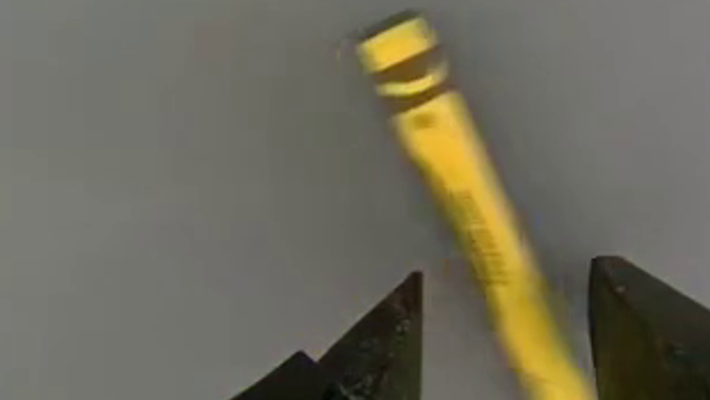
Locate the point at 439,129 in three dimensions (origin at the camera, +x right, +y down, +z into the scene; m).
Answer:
(0.012, -0.010, 0.102)

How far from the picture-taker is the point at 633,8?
3.97 inches

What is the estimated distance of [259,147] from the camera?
0.344 feet

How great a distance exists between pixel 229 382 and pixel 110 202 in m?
0.03

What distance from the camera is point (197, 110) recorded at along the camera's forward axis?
104 millimetres

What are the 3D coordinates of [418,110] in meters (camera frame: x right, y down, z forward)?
(0.009, -0.012, 0.102)

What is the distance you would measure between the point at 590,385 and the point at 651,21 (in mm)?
55

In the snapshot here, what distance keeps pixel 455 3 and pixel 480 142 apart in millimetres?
20

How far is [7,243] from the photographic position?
0.353ft

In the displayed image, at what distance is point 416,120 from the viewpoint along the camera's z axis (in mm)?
102

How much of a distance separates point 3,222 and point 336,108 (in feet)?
0.16

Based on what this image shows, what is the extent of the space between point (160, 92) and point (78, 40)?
0.50 inches

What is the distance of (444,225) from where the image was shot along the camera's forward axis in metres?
0.11

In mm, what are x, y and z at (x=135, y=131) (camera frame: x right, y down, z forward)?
(-30, -10, 104)

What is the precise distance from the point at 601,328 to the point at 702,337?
19mm

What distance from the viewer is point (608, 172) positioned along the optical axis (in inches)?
4.16

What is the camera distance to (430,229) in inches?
4.23

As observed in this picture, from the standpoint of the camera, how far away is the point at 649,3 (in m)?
0.10
